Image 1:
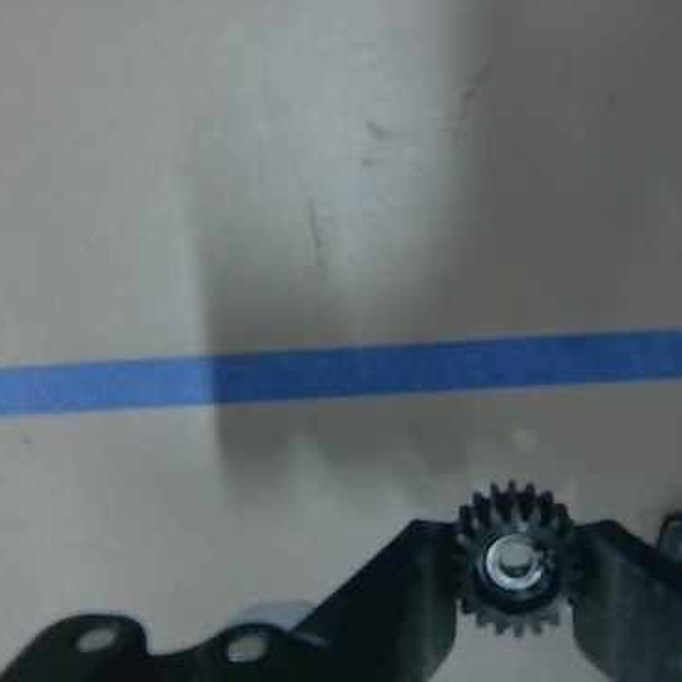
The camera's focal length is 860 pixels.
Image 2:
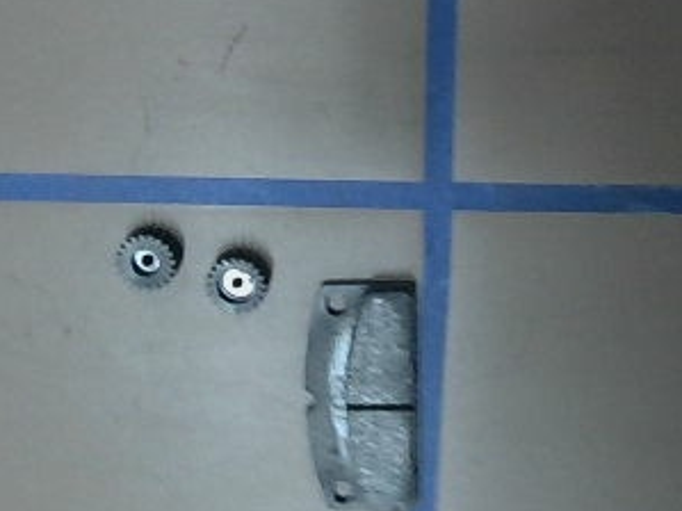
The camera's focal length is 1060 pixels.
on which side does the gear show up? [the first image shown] right
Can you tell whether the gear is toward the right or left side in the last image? left
